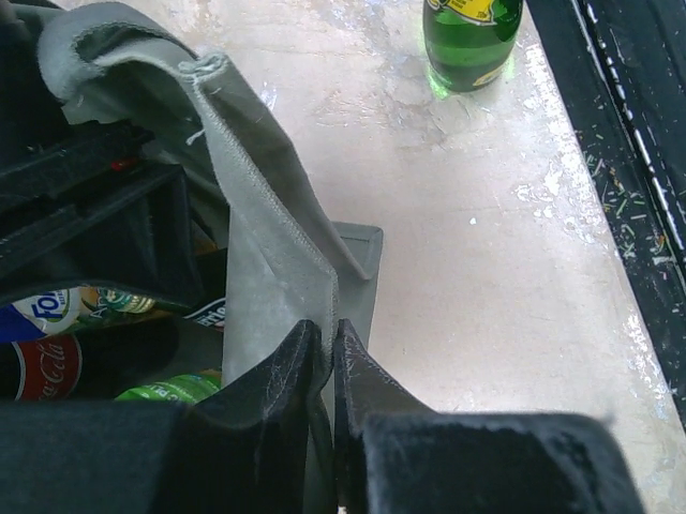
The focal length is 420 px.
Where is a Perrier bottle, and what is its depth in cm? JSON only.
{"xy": [470, 34], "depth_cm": 27.1}
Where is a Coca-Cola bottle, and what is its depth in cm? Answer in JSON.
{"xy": [101, 363], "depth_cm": 33.1}
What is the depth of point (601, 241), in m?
0.328
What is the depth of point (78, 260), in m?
0.158
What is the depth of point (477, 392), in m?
0.343
